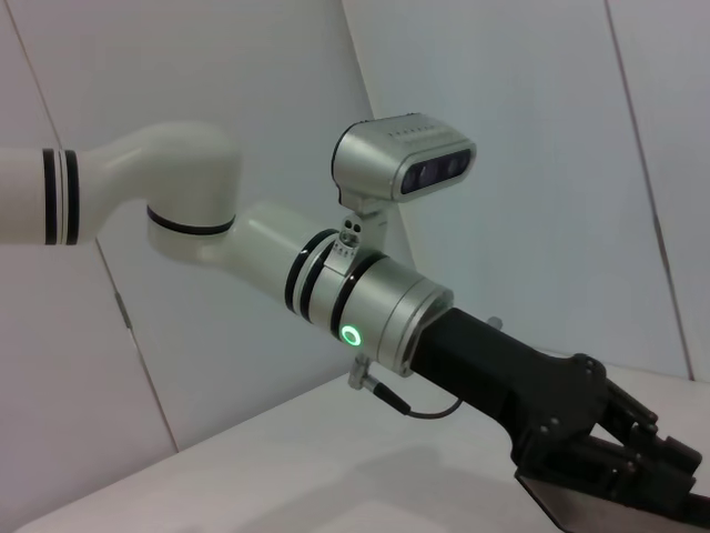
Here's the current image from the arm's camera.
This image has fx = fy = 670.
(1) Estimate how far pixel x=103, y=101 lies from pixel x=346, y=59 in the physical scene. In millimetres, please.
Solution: 299 mm.
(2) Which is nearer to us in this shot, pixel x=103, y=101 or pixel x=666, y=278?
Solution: Pixel x=666, y=278.
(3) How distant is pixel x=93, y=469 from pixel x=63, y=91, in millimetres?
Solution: 421 mm.
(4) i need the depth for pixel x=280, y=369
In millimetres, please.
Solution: 861 mm.
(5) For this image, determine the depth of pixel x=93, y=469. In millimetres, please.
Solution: 775 mm.
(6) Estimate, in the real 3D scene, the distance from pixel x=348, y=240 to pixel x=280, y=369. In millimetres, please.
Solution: 477 mm.
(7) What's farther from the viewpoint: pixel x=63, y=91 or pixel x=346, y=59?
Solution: Pixel x=346, y=59.
